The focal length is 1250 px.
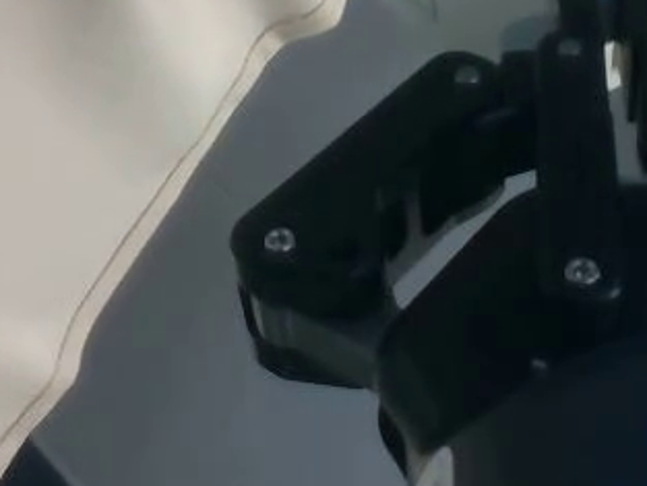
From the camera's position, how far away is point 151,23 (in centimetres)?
61.1

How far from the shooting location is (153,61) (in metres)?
0.63

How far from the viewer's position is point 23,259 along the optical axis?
680mm

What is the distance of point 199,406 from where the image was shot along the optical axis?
60.75 inches

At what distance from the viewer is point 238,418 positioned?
1.51 metres

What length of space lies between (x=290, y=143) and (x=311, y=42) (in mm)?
120

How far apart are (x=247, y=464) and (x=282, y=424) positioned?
0.07 m

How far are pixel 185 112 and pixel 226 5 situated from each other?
0.229 ft

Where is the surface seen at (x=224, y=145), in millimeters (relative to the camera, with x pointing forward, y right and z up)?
(1524, -119, 117)

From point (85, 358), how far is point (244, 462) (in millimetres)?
273

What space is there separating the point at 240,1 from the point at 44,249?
16.8 cm

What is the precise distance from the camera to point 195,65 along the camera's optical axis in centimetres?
65.9

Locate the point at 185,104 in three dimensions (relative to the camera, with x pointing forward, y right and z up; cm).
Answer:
(67.8, -7.4, 7.4)

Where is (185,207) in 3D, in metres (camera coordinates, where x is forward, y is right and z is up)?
(1.558, -0.169, 0.044)

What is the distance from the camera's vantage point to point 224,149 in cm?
152.5

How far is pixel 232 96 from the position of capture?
70.4 centimetres

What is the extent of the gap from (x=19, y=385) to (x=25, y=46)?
25.1cm

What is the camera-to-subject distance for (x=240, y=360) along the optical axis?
151.0 centimetres
